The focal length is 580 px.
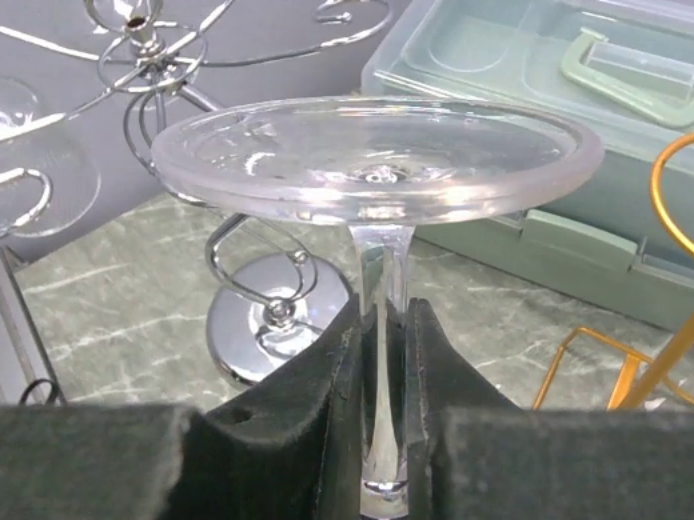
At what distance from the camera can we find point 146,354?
1.909 feet

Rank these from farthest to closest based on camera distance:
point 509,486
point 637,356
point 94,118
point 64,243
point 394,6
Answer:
1. point 394,6
2. point 64,243
3. point 94,118
4. point 637,356
5. point 509,486

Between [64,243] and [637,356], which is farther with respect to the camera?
[64,243]

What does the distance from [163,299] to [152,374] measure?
0.260 feet

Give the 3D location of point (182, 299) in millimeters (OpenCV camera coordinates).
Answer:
(-164, 39, 609)

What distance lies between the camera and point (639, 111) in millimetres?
394

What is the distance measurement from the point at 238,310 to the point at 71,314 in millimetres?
178

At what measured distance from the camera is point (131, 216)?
26.48 inches

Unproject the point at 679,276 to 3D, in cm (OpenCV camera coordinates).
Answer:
(26.3, 1.4, 43.0)

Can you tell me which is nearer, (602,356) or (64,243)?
(602,356)

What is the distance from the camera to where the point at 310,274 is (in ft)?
1.90

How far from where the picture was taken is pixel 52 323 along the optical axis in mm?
614

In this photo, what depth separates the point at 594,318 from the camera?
1.764ft

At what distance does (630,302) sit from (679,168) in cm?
16.1

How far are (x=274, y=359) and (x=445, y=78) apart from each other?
11.43 inches

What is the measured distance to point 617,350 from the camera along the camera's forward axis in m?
0.52

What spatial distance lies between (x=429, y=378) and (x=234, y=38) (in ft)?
1.99

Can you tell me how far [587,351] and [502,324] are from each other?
83 mm

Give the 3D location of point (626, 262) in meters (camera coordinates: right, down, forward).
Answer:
(0.218, 0.002, 0.429)

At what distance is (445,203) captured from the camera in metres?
0.07

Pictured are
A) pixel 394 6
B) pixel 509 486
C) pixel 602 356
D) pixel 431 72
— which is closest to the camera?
pixel 509 486

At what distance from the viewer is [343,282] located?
57.7 centimetres

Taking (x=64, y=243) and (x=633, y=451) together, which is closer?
(x=633, y=451)
